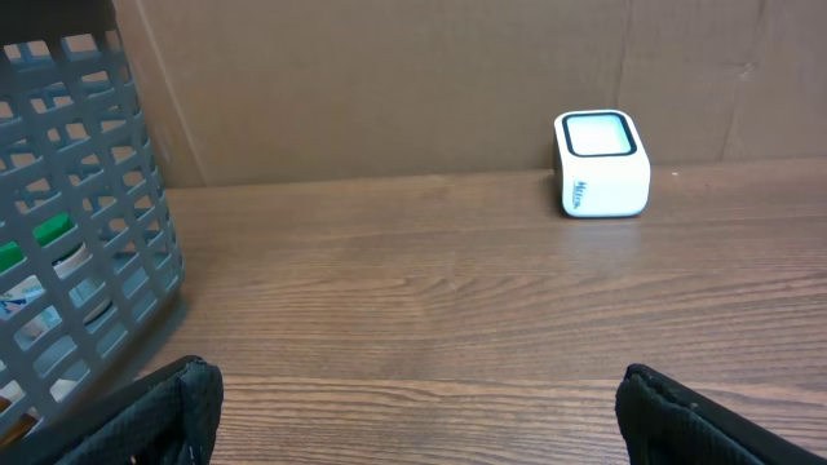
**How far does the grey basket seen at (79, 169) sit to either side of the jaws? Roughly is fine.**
0.22 m to the left

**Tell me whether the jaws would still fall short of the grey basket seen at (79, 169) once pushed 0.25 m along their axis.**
nope

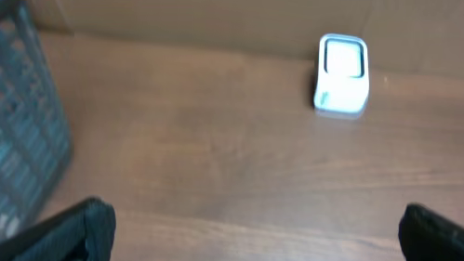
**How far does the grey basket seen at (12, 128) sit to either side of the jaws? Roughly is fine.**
0.24 m to the left

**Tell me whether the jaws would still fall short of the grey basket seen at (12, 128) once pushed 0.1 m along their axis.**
yep

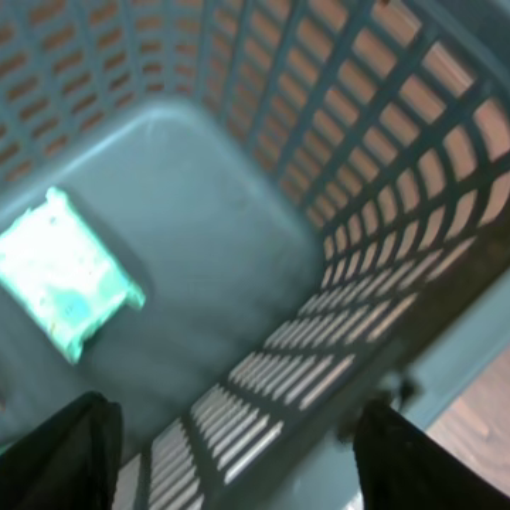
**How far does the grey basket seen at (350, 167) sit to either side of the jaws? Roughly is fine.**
0.08 m to the right

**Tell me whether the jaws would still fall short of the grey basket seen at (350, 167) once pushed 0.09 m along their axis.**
yep

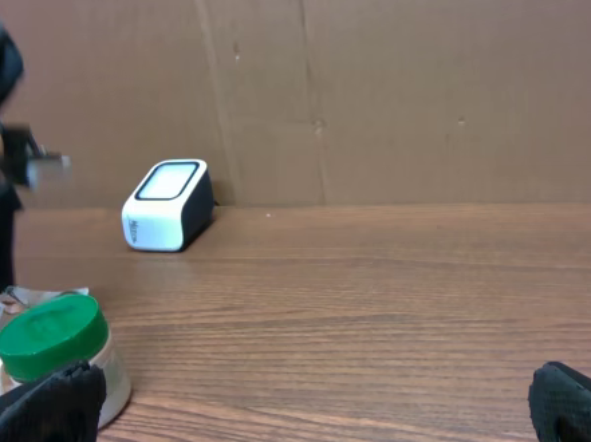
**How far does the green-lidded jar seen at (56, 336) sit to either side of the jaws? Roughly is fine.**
0.18 m to the left

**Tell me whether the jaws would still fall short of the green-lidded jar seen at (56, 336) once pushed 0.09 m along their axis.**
yep

